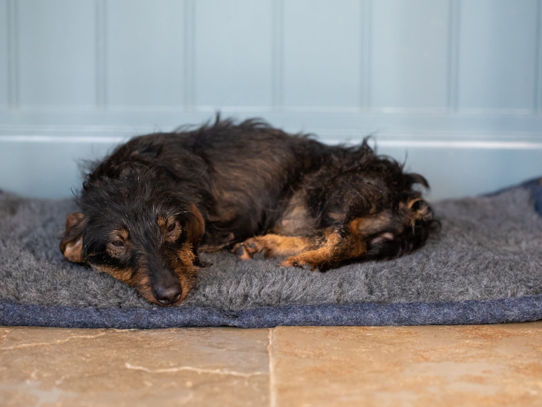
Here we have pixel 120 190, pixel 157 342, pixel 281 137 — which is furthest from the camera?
pixel 281 137

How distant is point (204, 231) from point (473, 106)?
2.49m

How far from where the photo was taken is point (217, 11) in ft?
12.7

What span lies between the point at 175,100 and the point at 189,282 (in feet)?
7.00

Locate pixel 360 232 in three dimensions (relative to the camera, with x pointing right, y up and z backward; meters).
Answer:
(0.49, -0.16, -2.80)

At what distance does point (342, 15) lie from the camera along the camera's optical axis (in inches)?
153

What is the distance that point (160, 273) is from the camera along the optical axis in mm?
2152

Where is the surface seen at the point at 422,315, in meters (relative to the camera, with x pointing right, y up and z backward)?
(0.62, -0.46, -2.11)

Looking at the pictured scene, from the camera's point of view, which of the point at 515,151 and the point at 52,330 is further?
the point at 515,151

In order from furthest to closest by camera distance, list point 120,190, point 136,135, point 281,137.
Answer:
point 136,135
point 281,137
point 120,190

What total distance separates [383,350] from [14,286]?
5.21ft

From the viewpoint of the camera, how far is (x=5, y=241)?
9.53ft

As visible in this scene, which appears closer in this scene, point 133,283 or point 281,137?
point 133,283

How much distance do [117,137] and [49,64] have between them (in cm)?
75

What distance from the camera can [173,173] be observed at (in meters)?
2.69

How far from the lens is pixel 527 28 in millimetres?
3866

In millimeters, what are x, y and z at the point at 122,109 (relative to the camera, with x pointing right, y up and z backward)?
(-1156, 733, -3988)

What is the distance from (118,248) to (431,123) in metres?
2.69

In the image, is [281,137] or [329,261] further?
[281,137]

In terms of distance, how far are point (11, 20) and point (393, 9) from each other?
2895mm

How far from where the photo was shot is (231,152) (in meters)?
3.00

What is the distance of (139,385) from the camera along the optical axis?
1537 millimetres

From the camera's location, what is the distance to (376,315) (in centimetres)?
210
